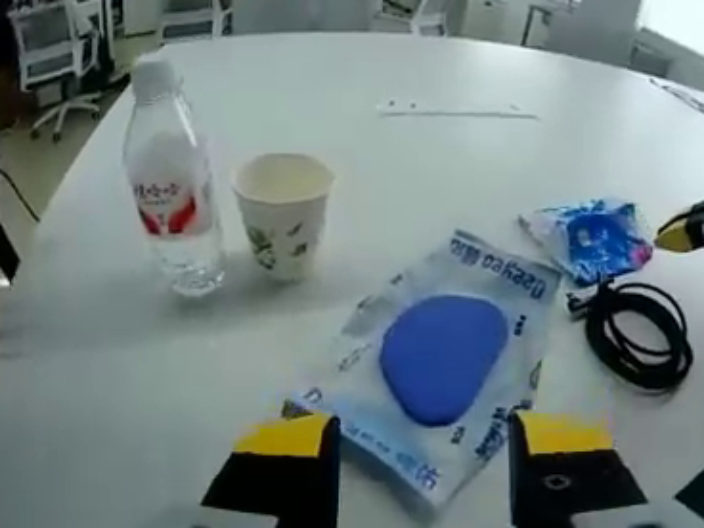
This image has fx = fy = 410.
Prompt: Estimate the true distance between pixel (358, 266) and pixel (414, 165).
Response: Around 18.1 cm.

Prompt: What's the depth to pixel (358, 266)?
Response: 32.8 cm from the camera.

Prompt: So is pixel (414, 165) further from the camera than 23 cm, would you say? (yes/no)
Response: Yes

